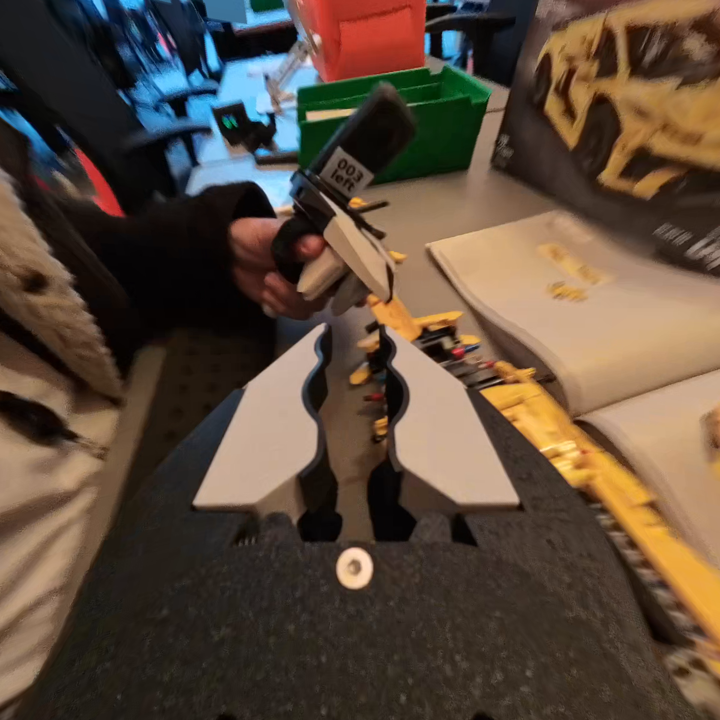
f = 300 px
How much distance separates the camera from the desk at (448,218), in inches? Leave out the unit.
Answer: 16.8
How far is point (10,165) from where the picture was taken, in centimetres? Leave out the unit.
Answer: 20.2
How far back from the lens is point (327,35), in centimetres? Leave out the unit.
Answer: 75.9
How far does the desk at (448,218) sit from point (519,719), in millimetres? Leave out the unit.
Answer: 472
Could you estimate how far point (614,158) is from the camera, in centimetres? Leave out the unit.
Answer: 34.6
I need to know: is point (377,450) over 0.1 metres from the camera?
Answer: Yes
